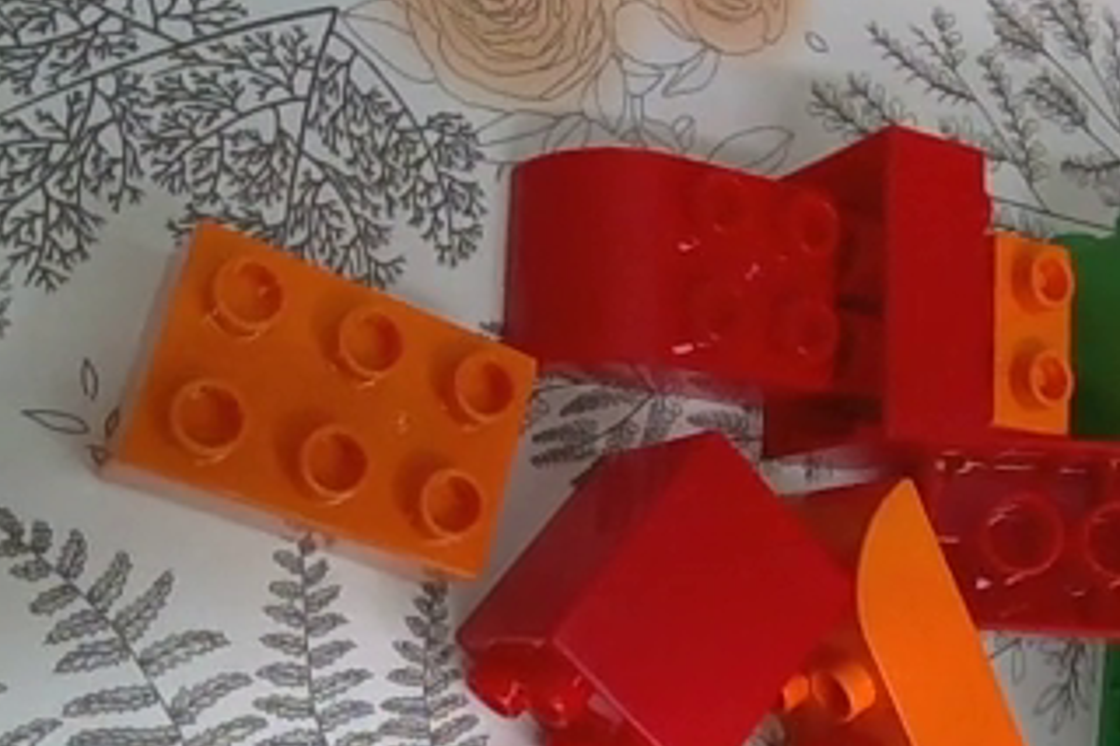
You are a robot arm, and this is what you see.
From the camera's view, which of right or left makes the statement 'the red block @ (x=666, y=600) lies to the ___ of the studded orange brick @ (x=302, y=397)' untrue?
left
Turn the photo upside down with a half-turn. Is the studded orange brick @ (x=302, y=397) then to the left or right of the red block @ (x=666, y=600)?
right
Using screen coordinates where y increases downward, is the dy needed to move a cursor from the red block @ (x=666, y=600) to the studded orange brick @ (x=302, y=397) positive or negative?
negative
